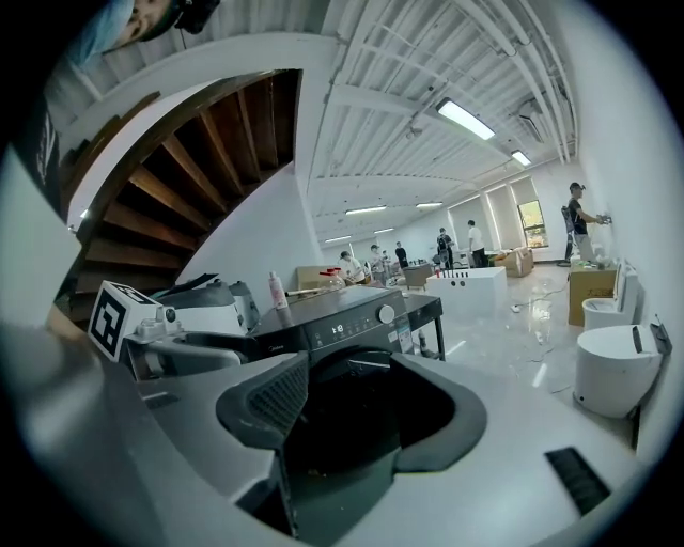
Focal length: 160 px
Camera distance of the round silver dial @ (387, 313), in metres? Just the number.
0.557
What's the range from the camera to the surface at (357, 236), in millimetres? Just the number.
5326
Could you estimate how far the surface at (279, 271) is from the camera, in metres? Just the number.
1.851
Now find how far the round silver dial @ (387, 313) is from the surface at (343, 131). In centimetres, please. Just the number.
224.0
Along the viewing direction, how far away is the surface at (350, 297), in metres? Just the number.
0.723
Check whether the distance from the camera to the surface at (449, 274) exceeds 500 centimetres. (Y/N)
N.
